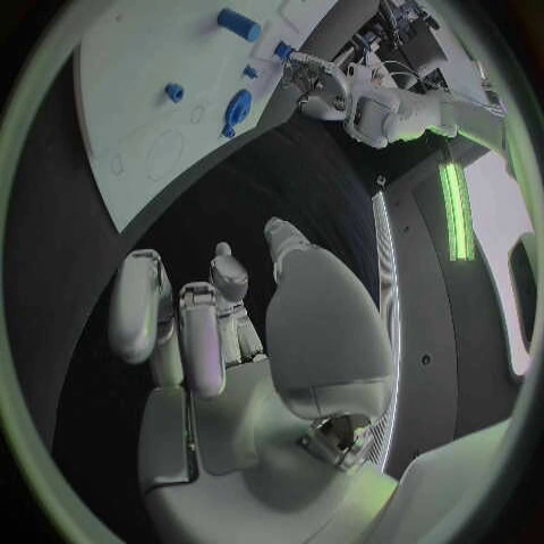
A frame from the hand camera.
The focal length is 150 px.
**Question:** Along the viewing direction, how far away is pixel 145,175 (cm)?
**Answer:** 14.3 centimeters

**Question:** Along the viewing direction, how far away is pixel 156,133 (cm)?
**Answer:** 11.7 centimeters

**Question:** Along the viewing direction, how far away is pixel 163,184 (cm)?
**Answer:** 19.4 centimeters

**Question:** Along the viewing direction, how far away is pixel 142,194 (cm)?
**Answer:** 15.9 centimeters

